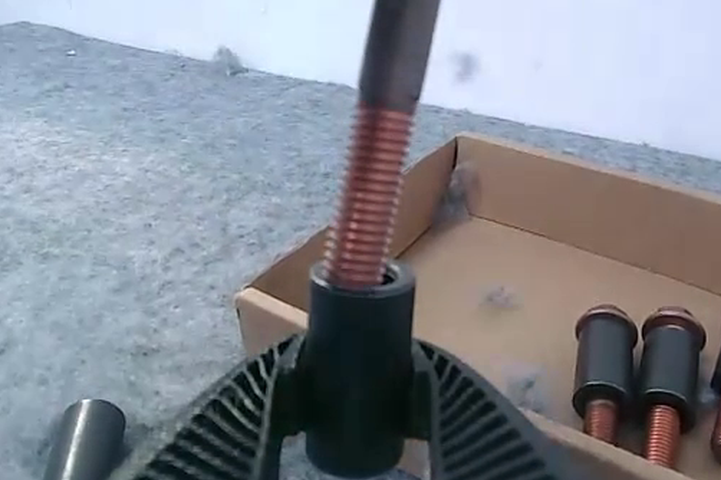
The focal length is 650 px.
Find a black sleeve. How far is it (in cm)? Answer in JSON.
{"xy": [361, 332], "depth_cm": 10.6}
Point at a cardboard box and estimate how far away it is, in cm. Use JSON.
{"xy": [644, 224], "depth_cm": 26.7}
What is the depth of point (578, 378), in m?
0.206
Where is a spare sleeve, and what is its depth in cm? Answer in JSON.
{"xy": [76, 454], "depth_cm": 17.9}
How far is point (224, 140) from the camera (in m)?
0.390
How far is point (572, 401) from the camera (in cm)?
20.4
